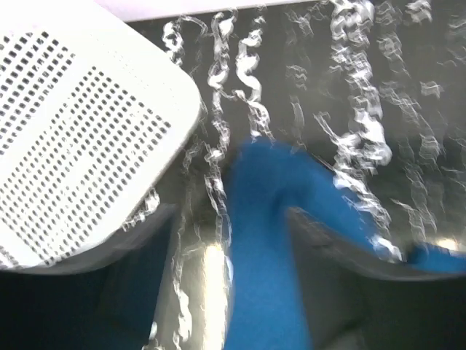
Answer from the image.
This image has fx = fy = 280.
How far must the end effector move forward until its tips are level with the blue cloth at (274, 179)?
142 mm

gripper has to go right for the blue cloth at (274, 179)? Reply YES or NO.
YES

